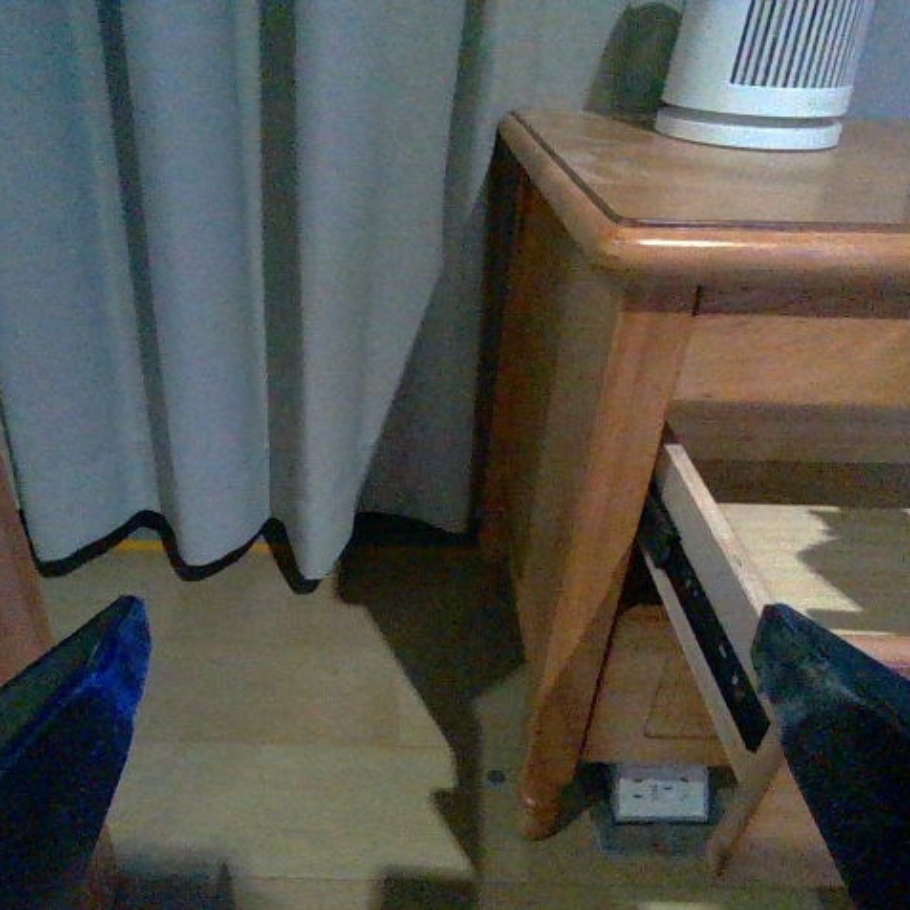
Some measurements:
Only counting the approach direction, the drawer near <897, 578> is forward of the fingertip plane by 0.236 meters.
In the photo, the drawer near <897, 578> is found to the right of the gripper.
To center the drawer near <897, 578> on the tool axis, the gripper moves 0.262 meters to the right and 0.177 meters down.
